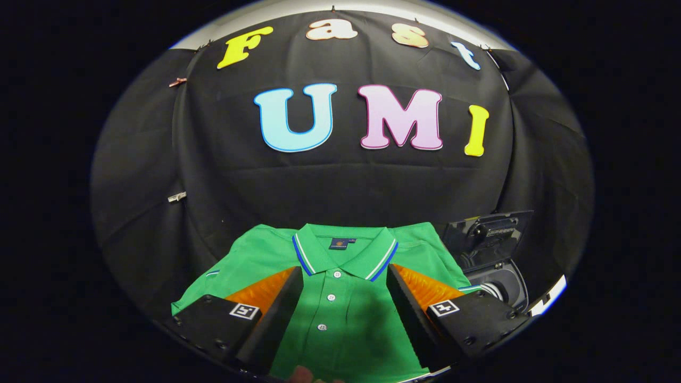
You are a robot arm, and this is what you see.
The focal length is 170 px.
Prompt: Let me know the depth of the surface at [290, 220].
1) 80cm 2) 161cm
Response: 1

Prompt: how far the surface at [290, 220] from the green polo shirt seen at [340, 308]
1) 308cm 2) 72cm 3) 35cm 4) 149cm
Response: 2

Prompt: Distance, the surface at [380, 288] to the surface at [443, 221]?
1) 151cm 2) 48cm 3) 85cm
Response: 3

